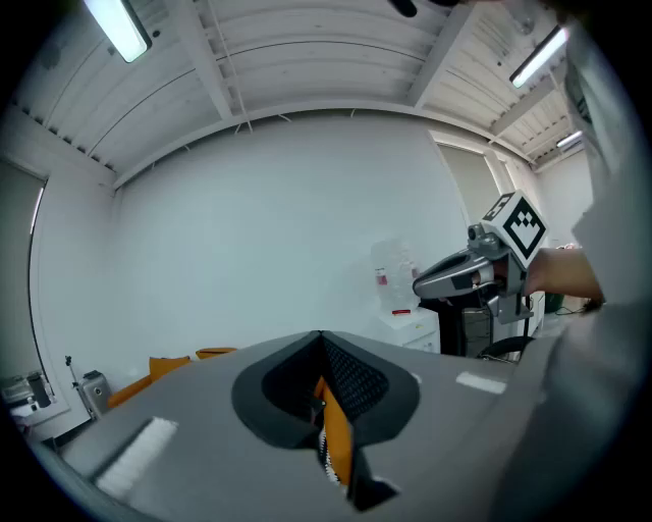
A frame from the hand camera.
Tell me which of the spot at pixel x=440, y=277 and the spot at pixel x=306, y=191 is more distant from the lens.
The spot at pixel x=306, y=191
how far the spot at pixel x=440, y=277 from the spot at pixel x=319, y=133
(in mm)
Around 1639 mm
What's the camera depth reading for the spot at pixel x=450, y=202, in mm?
Around 1251 mm
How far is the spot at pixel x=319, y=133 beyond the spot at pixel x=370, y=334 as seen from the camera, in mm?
Around 162 mm
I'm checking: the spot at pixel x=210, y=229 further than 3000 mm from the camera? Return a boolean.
False
